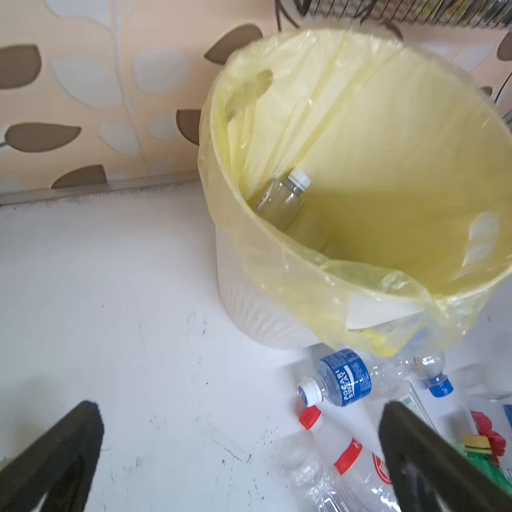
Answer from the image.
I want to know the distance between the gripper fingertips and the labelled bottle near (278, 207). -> 0.344 m.
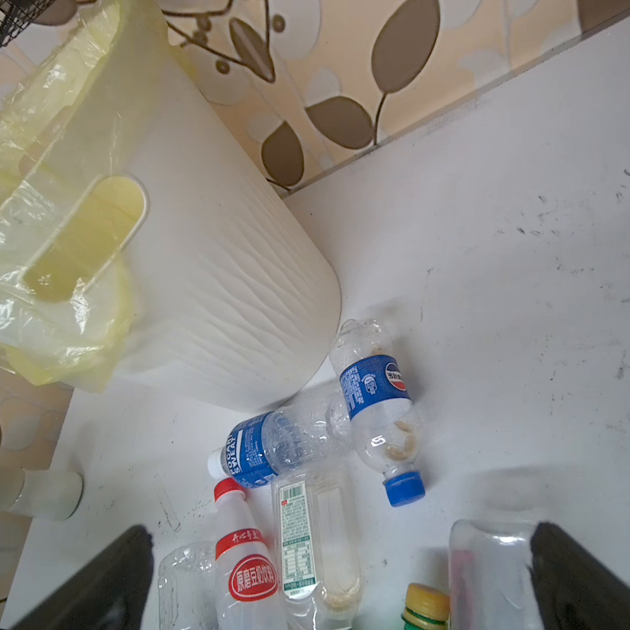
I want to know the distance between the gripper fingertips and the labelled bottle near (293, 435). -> 0.255 m.
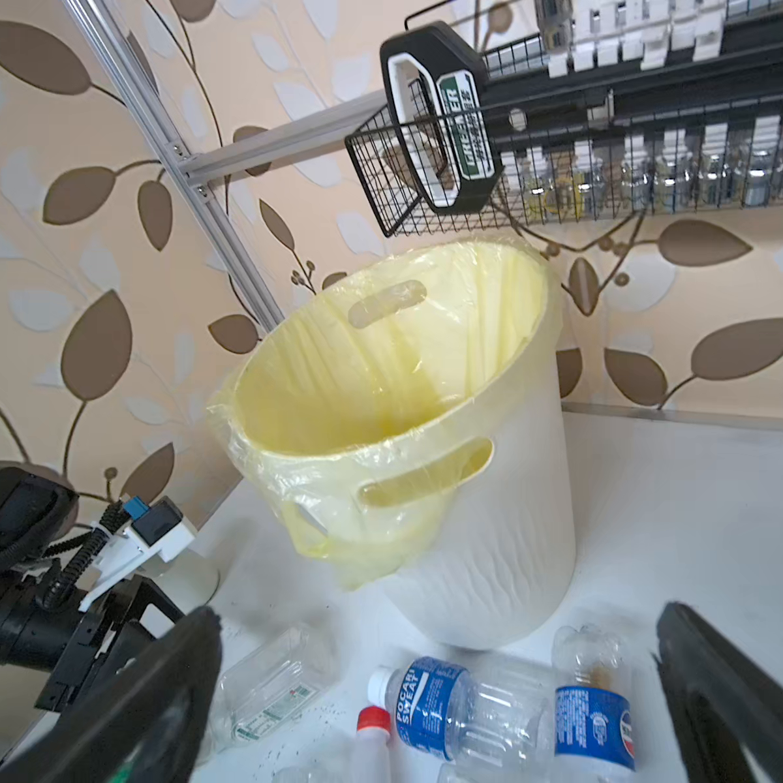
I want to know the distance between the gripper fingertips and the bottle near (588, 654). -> 0.325 m.
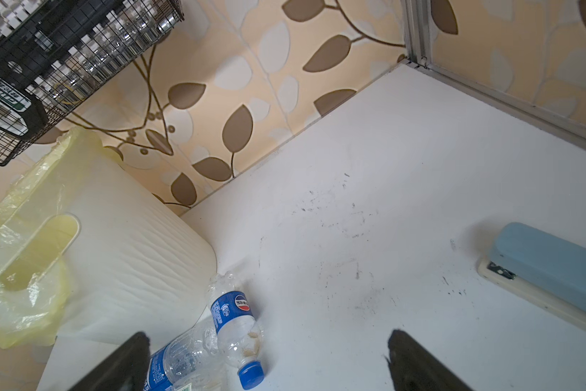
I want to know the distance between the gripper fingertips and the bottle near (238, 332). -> 0.257 m.
